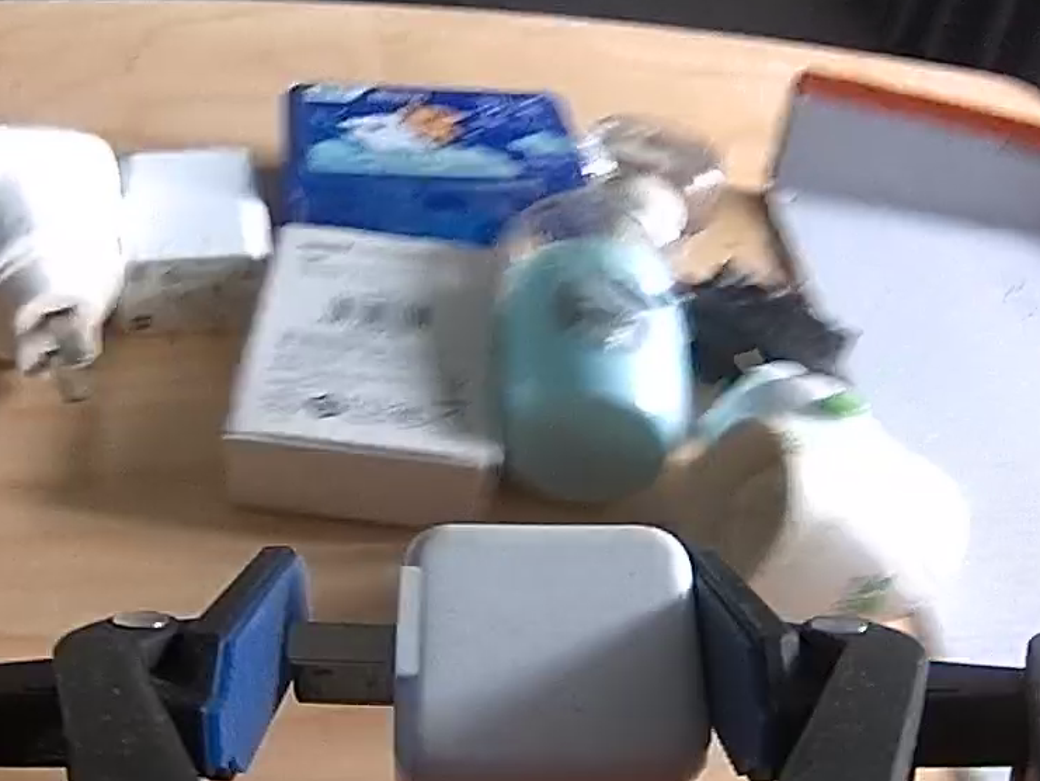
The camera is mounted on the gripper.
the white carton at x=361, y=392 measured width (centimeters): 5.7
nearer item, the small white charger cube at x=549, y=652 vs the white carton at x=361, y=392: small white charger cube
